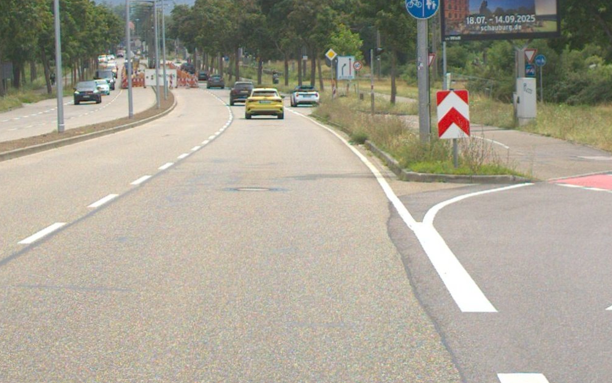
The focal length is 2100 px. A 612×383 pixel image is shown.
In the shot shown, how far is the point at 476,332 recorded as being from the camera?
509 inches

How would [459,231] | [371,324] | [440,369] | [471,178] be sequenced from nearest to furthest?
[440,369]
[371,324]
[459,231]
[471,178]

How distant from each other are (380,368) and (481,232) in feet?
33.9

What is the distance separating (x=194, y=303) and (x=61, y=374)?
3.53 meters

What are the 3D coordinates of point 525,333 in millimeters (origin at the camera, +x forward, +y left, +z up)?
(12884, -1341, -859)

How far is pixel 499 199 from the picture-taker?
27796 mm

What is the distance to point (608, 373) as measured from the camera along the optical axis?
36.7ft

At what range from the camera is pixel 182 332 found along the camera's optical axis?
1277 cm

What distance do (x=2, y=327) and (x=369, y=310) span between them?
2567 mm

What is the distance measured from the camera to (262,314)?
1395 cm

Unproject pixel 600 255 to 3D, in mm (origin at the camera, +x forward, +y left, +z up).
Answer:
(19138, -2672, -573)

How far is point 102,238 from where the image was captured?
20.0 meters

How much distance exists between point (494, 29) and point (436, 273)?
4874 centimetres

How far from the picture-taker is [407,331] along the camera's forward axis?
42.7 ft

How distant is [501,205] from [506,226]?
3576 mm

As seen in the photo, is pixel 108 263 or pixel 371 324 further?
pixel 108 263

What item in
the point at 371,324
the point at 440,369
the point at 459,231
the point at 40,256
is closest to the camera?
the point at 440,369

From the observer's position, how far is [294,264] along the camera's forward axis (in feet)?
57.7

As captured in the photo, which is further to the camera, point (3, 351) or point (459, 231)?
point (459, 231)

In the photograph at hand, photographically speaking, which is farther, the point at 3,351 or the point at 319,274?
the point at 319,274

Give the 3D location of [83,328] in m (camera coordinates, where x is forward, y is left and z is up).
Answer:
(13.09, 1.38, -0.84)

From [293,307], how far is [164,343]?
6.80ft

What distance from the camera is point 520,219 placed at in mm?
24024
